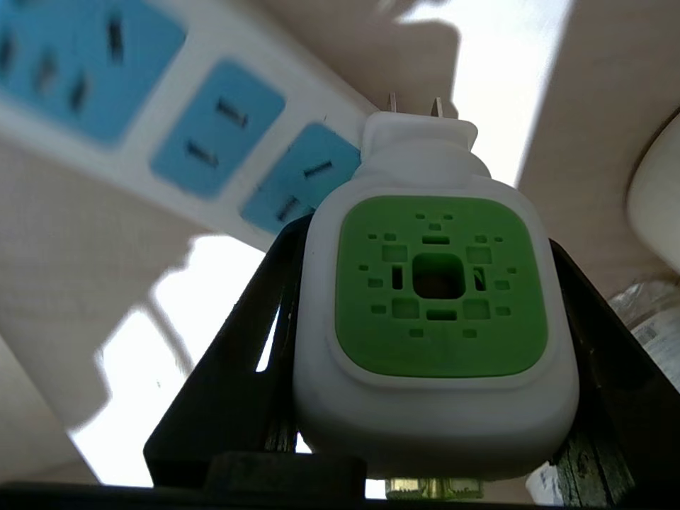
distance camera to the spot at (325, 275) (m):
0.08
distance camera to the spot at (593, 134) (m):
0.17
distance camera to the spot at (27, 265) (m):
0.17
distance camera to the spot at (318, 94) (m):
0.13
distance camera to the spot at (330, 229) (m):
0.09
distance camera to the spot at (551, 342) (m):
0.07
